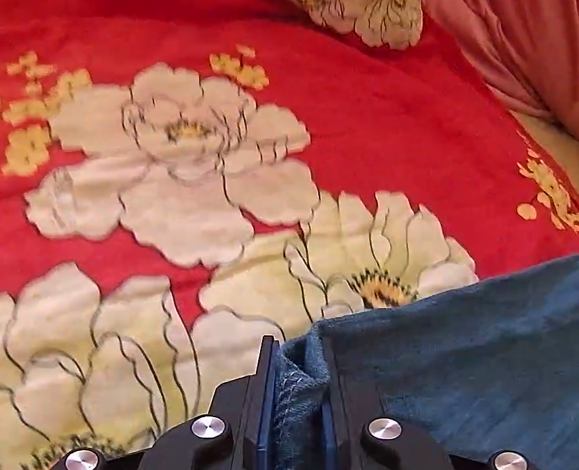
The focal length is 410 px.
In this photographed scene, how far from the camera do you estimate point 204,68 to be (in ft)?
0.920

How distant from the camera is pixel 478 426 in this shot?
137mm

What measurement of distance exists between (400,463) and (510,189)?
28.2 centimetres

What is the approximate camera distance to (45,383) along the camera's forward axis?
12.1 centimetres

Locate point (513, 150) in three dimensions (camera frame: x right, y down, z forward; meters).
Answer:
(0.205, -0.080, 0.329)

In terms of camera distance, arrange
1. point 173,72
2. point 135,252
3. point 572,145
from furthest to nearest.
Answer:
1. point 572,145
2. point 173,72
3. point 135,252

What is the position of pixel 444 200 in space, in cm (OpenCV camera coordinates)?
(10.3, -2.4, 25.9)

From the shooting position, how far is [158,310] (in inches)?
6.04

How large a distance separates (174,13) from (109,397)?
327mm

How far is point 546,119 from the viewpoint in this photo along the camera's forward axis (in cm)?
47.9

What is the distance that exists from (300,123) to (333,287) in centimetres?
13.1

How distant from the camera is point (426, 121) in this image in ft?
1.055

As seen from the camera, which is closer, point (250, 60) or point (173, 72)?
point (173, 72)

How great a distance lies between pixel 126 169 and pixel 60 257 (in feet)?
0.203

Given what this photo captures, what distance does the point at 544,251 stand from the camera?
25.3 cm

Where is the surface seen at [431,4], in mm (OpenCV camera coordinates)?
(169, -281, 417)

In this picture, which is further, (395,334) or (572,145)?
(572,145)

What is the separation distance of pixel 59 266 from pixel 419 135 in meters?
0.267

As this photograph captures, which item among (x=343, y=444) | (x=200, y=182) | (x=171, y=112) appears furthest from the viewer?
(x=171, y=112)

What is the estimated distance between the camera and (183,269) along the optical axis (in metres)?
0.170

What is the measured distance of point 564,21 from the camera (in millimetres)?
354

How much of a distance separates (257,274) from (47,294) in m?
0.091

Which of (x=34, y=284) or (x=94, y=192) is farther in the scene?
(x=94, y=192)
